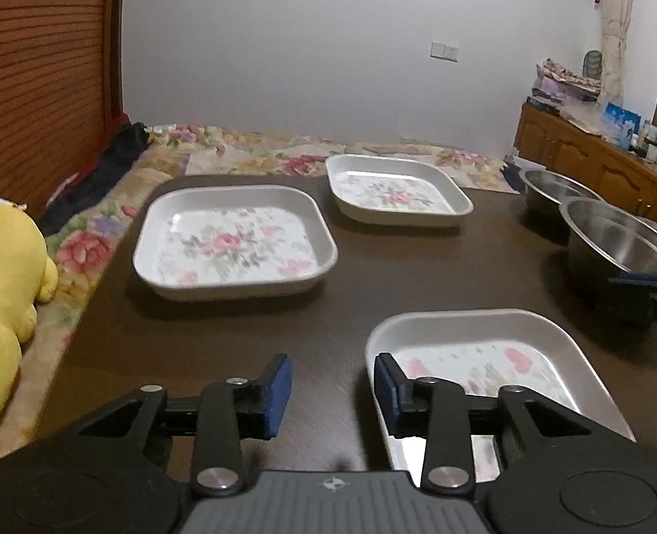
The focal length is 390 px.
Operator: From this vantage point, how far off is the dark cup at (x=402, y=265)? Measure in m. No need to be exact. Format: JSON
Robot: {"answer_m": null}
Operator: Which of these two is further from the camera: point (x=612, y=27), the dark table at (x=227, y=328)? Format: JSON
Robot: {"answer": "point (x=612, y=27)"}
